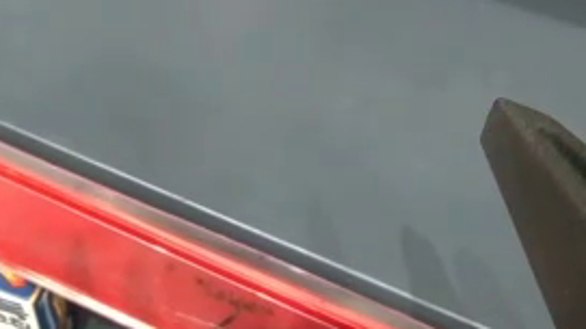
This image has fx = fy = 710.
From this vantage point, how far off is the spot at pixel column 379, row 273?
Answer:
About 24.1 centimeters from the camera.
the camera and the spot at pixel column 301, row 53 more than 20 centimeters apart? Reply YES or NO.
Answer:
YES
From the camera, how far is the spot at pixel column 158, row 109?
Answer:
26.4 centimeters or so.
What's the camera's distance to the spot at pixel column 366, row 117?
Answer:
The depth is 27.7 centimeters.
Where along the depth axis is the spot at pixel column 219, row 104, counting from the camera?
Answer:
It's about 26.9 centimeters away.
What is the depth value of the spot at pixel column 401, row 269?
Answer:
The spot at pixel column 401, row 269 sits about 24.3 centimeters away.
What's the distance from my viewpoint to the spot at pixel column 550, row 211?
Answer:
Its depth is about 11.2 centimeters.
